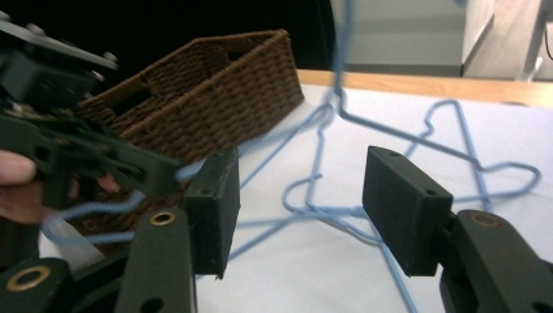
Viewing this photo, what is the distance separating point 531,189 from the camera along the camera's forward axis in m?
0.254

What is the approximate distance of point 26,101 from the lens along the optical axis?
0.189 metres

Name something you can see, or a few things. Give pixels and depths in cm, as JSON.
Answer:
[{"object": "basket", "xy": [215, 84], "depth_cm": 36.7}]

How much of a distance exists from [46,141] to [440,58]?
180.9 centimetres

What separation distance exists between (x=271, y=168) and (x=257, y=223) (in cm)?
8.9

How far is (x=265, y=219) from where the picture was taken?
0.314 meters

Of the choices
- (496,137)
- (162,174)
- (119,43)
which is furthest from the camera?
(119,43)

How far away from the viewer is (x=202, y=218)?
0.074 meters

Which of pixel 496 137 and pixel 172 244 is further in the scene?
pixel 496 137

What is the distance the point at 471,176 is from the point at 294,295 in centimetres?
21.0

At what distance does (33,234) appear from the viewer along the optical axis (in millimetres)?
217

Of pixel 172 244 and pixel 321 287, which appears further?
pixel 321 287

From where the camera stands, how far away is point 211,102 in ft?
1.207

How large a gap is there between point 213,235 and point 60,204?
0.561 feet

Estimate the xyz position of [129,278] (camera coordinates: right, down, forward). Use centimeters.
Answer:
(-2.7, 2.3, 5.2)

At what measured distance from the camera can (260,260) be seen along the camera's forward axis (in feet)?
0.910

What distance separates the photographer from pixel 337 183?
0.327 meters

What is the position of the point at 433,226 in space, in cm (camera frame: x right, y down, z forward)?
(4.0, 1.8, 7.1)
